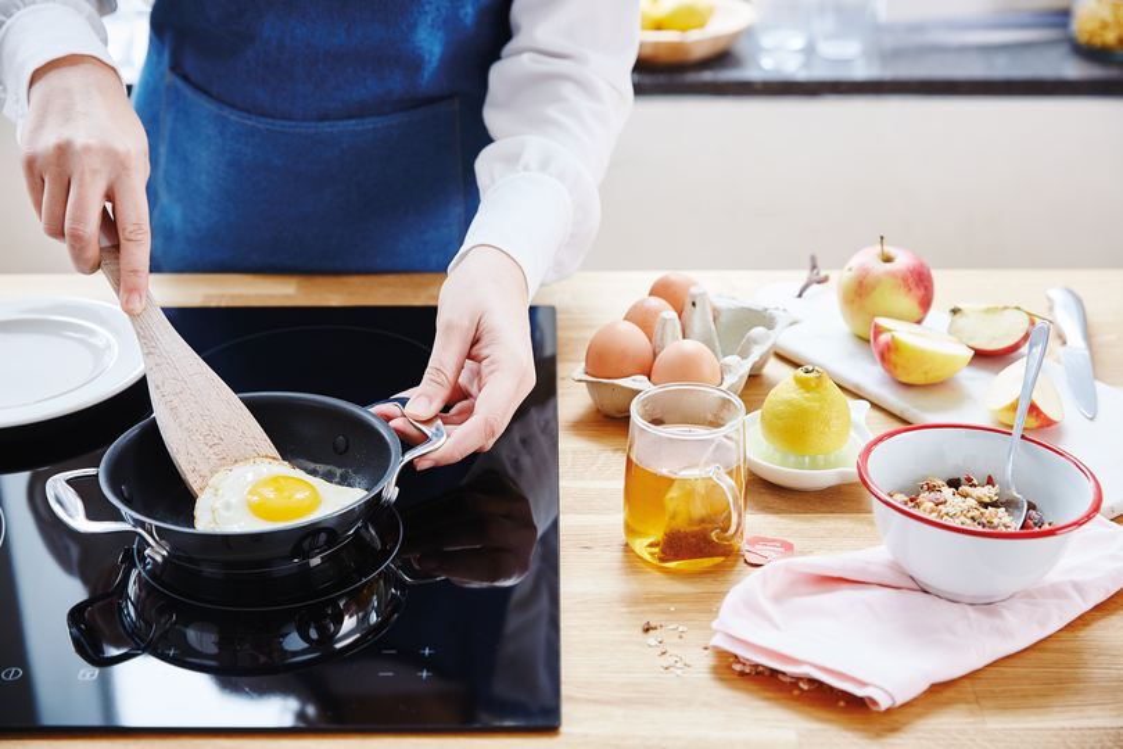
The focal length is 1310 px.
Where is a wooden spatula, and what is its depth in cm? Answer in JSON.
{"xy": [190, 397], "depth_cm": 89.4}
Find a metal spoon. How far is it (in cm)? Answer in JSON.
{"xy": [1019, 420], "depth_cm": 81.6}
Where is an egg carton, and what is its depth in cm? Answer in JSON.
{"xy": [706, 330], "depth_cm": 106.8}
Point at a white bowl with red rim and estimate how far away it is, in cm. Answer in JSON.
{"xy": [964, 544], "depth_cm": 76.0}
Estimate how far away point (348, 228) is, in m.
1.296
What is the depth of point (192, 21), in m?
1.202
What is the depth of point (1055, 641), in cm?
78.5
